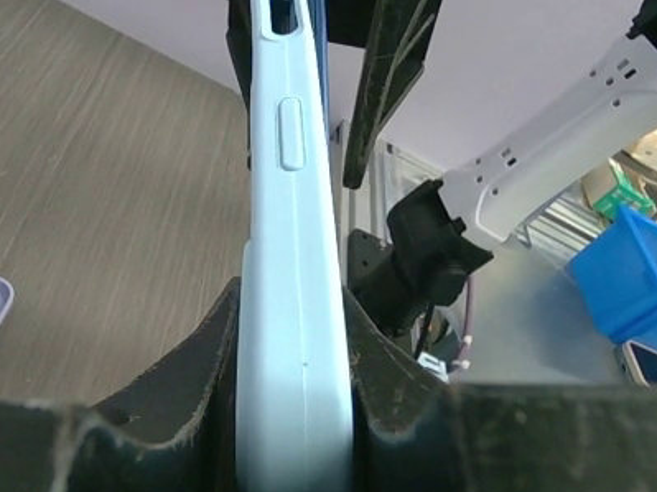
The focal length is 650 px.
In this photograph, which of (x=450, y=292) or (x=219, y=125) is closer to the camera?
(x=450, y=292)

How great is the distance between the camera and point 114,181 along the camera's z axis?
568 millimetres

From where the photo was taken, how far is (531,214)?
0.529 meters

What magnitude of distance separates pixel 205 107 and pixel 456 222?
331mm

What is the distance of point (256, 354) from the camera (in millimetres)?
77

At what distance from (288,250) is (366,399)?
0.022 metres

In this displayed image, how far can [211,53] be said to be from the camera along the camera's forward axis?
29.61 inches

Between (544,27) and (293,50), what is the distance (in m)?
0.730

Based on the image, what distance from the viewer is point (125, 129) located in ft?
2.037

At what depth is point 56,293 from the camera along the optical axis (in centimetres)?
46.9

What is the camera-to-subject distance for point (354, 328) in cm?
11.0

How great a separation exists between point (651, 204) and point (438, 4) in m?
1.034

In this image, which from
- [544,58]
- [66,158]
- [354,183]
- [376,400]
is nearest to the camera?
[376,400]

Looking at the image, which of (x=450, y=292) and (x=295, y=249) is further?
(x=450, y=292)

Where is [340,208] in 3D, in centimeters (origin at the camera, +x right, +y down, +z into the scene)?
(1.2, -4.3, 73.2)

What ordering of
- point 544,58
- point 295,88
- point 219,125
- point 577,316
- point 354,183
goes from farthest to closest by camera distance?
point 577,316 → point 544,58 → point 219,125 → point 354,183 → point 295,88

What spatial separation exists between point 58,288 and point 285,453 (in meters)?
0.445

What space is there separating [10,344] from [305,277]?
40.6 centimetres

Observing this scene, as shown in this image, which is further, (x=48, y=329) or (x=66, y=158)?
(x=66, y=158)

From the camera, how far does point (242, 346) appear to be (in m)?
0.081

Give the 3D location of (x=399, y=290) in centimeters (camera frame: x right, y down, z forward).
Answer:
(6.4, 4.0, 59.5)

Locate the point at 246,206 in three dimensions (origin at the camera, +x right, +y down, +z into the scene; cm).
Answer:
(-8.3, -4.0, 64.5)

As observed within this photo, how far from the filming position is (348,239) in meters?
0.692
